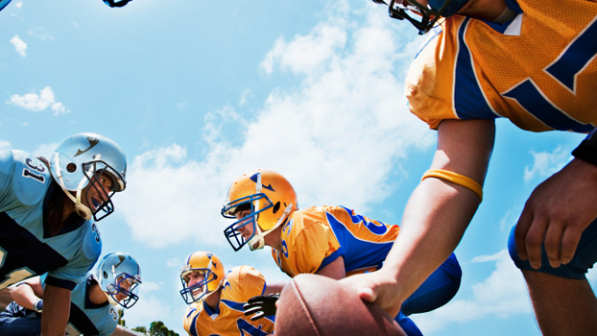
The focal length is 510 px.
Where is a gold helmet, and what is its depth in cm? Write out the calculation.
Pixel: (261, 205)
Opposite edges: (230, 245), (280, 175)
Apparent size = sqrt((280 - 230)^2 + (245 - 175)^2) = 86 px
Actual size ≈ 32.3 cm
Depth = focal length * actual size / apparent size = 510 * 32.3 / 86 = 191.5 cm
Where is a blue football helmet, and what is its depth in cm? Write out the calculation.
Pixel: (88, 170)
Opposite edges: (72, 135), (108, 214)
Apparent size = sqrt((108 - 72)^2 + (214 - 135)^2) = 87 px
Actual size ≈ 30.7 cm
Depth = focal length * actual size / apparent size = 510 * 30.7 / 87 = 180.0 cm
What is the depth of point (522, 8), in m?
0.79
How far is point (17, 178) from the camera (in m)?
1.54
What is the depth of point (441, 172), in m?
0.80
